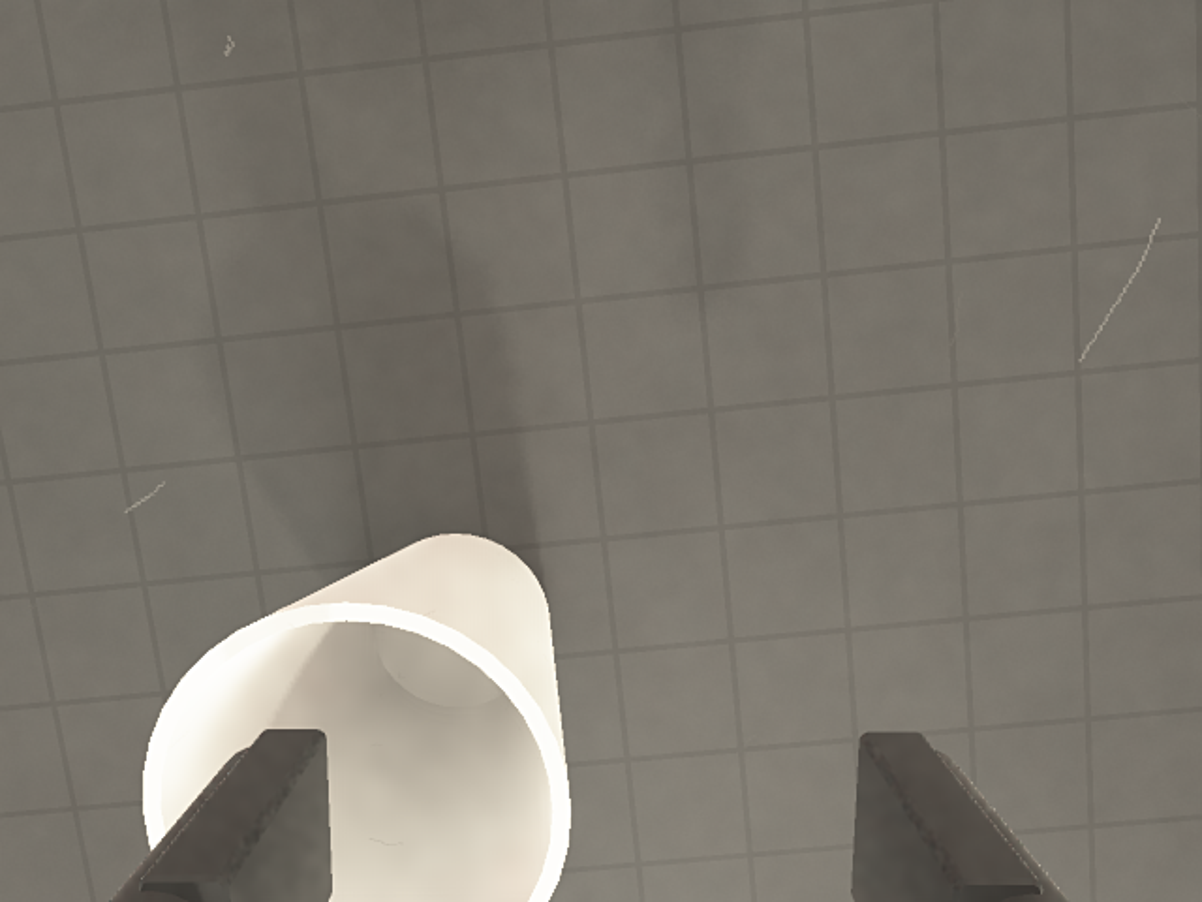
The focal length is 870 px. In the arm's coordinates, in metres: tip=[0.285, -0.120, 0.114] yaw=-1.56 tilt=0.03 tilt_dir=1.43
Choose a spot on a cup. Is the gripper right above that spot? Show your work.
Cup: at (397, 724)
Spot straight below the gripper: (605, 588)
Error right in the picture ≈ -0.052 m
Error up in the picture ≈ -0.030 m
Picture right, in the arm's axes = (cos(yaw), sin(yaw)) = (cos(-1.56), sin(-1.56)) = (0.011, -1.000)
Picture up, in the arm's axes = (-sin(yaw), cos(yaw)) = (1.000, 0.011)
Move = error right * picture right + error up * picture up = -0.052 * (0.011, -1.000) + (-0.030) * (1.000, 0.011) = (-0.031, 0.052) m
Goal = tip + move = (0.285, -0.120) + (-0.031, 0.052) = (0.254, -0.068) m
Length of the move = sqrt((-0.031)^2 + 0.052^2) = 0.061 m
Lined up (within 0.02 m)? 0.061 >= 0.02, so no
